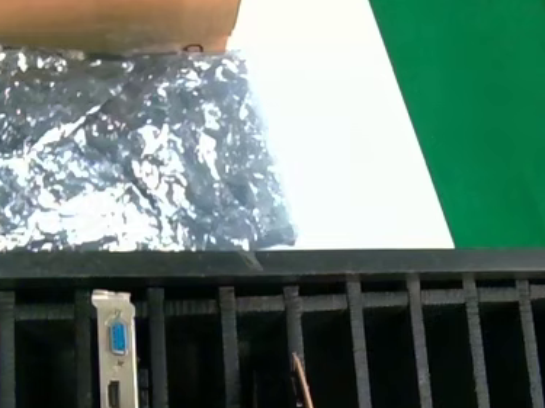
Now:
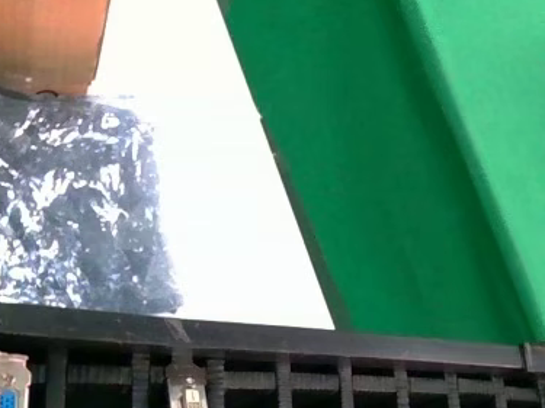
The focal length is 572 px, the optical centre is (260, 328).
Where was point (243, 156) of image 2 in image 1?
[371, 92]
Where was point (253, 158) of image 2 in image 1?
[381, 94]
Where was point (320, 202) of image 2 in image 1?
[447, 130]
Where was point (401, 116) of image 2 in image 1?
[539, 34]
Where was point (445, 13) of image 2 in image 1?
out of view
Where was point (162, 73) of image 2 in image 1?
[293, 16]
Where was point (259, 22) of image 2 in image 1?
out of view
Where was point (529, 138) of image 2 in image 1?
out of view
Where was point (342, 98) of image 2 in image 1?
[473, 17]
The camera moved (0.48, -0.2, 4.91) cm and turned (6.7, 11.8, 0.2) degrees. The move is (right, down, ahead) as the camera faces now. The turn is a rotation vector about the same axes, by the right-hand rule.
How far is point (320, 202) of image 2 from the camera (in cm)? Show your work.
Same point in image 1: (447, 130)
Lens distortion: small
Without the rotation = (447, 130) rotated by (-6.7, -11.8, -0.2) degrees = (319, 209)
Disparity in y = 209 - 202 = 7 px, too small to triangulate
Depth by eye: about 89.0 cm
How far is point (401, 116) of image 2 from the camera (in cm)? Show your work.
Same point in image 1: (539, 34)
Lens distortion: too large to triangulate
Depth by eye: about 72.3 cm
